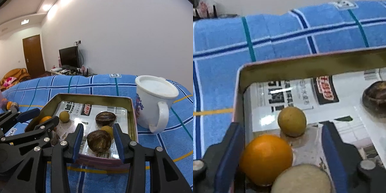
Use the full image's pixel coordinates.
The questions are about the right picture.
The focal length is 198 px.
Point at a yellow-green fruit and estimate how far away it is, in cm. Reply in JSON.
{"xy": [292, 121], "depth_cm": 16.7}
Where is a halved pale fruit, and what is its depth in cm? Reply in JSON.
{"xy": [301, 190], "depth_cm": 9.7}
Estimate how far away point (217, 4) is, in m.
1.51
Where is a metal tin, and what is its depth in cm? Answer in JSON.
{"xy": [319, 60], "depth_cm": 20.7}
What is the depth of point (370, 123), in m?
0.18
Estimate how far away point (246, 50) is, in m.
0.24
